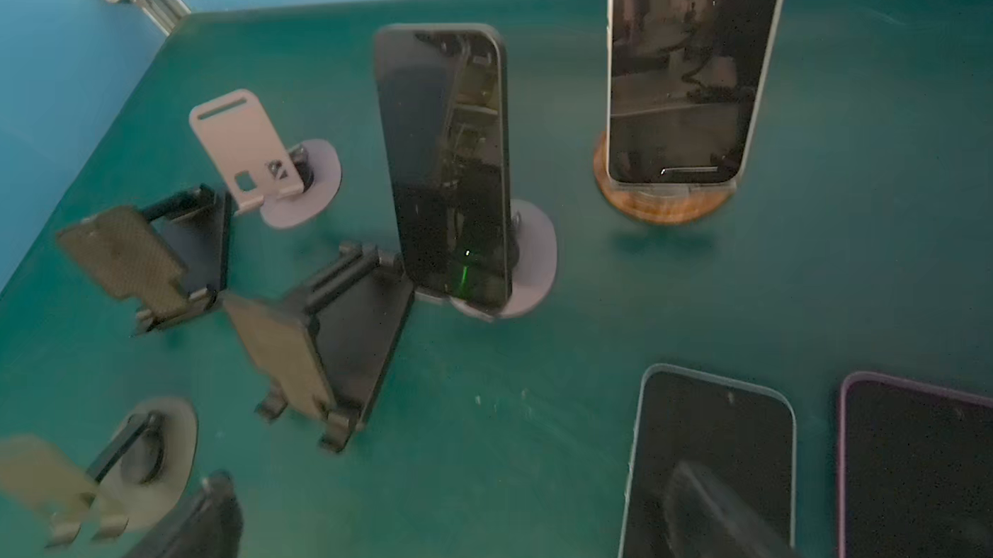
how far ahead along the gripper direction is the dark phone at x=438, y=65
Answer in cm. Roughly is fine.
17 cm.
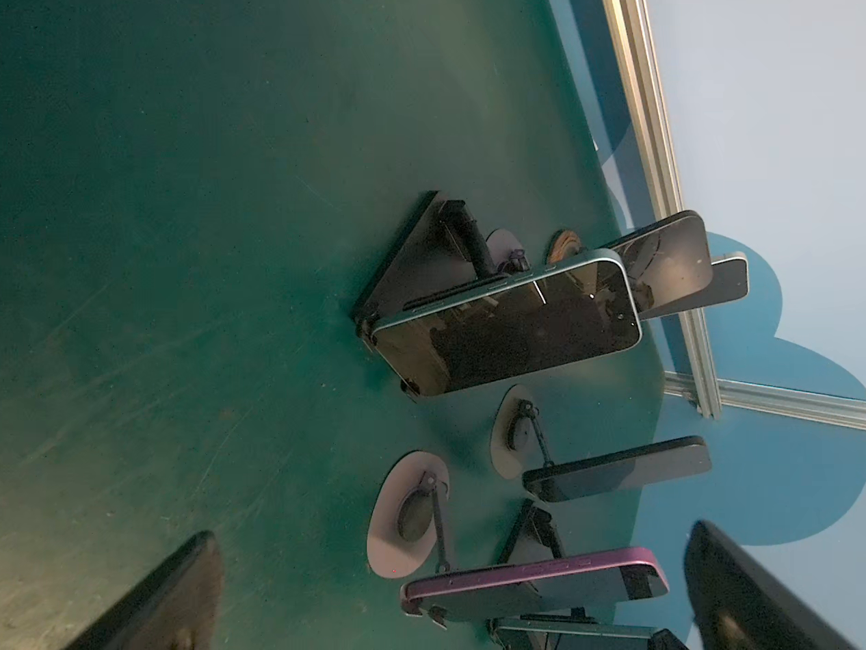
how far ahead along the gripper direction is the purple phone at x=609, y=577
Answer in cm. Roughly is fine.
9 cm.
